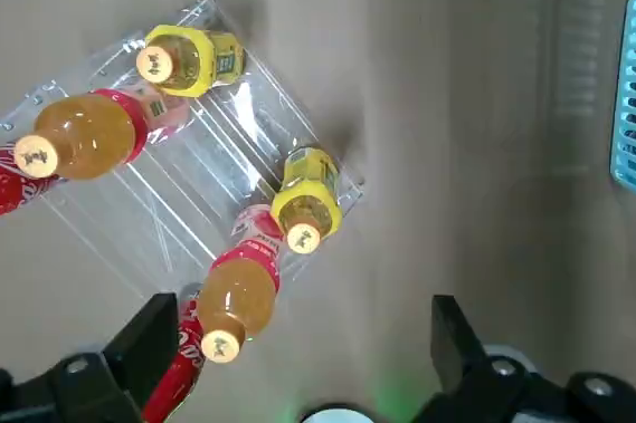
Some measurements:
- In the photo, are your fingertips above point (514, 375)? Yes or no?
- yes
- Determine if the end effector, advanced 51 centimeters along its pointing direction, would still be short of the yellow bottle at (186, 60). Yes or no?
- no
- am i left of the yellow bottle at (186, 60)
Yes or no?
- no
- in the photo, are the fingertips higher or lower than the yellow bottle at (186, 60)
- lower
